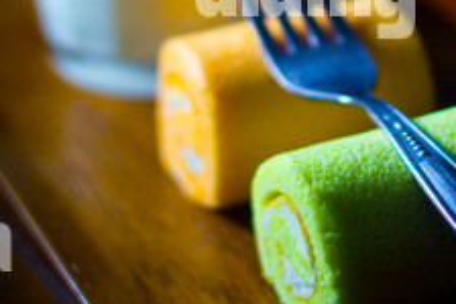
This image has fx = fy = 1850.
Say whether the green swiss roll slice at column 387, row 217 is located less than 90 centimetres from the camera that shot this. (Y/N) Y.
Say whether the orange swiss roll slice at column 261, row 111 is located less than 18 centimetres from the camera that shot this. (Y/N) N.
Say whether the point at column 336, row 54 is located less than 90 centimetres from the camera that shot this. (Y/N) Y.
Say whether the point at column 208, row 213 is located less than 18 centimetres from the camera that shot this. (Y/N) N.
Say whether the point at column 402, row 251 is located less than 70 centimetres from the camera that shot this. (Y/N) Y.
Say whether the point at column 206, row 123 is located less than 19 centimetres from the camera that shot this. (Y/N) N.
